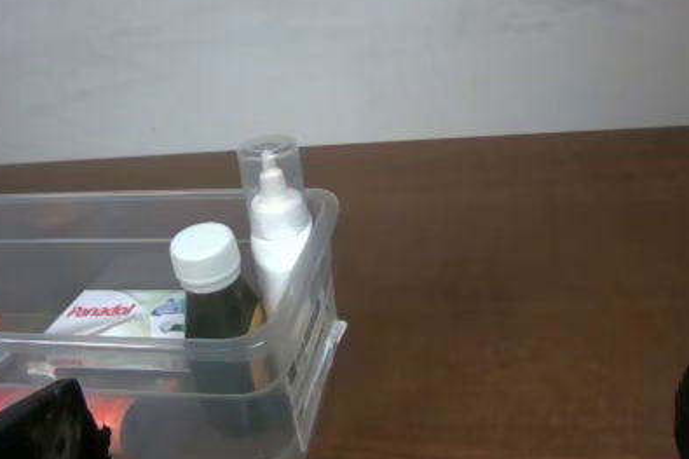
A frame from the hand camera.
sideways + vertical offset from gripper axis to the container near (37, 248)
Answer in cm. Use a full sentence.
In gripper coordinates, pointing the fingers straight at the container near (37, 248) calls for a shift of 23.4 cm left and 12.8 cm down.
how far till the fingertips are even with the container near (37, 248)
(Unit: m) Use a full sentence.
Along the gripper's pointing direction, the container near (37, 248) lies ahead of the fingertips by 0.281 m.
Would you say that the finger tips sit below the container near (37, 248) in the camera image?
Yes.
